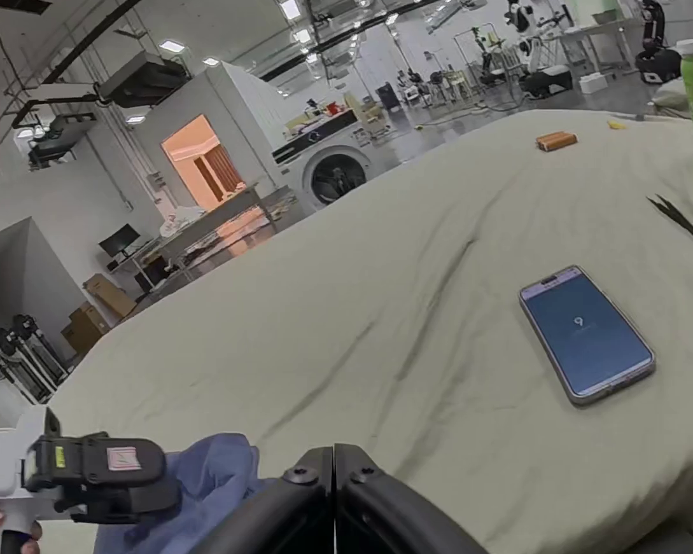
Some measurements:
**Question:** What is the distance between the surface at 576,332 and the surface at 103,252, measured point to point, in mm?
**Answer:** Roughly 7062 mm.

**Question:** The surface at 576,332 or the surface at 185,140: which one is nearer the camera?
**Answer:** The surface at 576,332.

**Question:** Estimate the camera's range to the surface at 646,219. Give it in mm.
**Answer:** Roughly 330 mm.

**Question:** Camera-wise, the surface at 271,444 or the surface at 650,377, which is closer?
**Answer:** The surface at 650,377.

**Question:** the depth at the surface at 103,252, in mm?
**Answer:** Roughly 5603 mm.

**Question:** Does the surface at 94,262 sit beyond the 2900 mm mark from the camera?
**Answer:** Yes.

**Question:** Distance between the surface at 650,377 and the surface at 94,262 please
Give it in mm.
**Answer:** Roughly 6912 mm.

